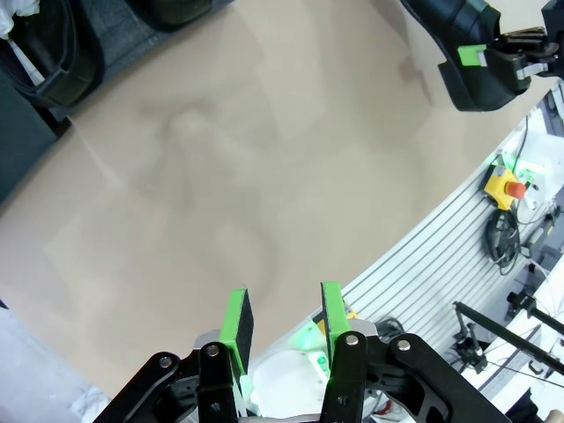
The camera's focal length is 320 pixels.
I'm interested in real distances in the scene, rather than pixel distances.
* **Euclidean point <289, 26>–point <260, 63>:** 0.06 meters
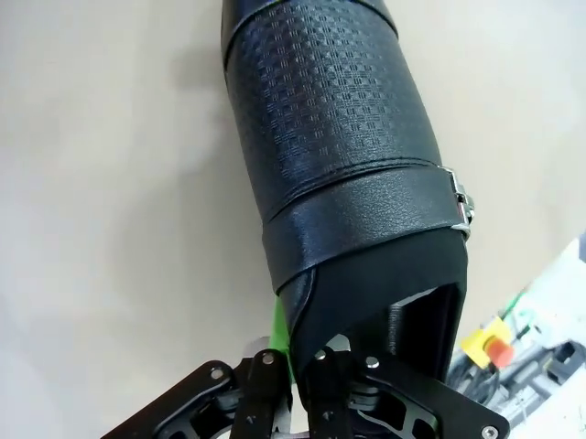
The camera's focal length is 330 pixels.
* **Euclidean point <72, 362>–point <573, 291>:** 0.64 meters
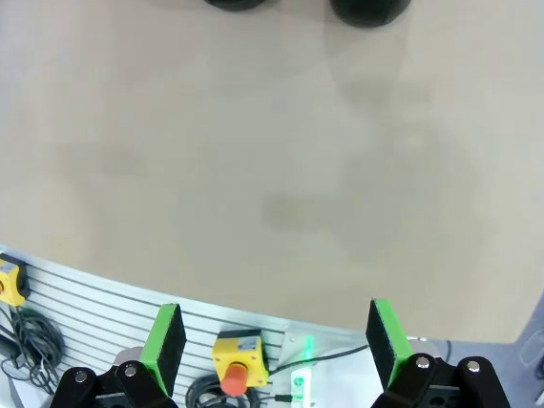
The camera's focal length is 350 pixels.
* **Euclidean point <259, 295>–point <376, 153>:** 0.19 meters
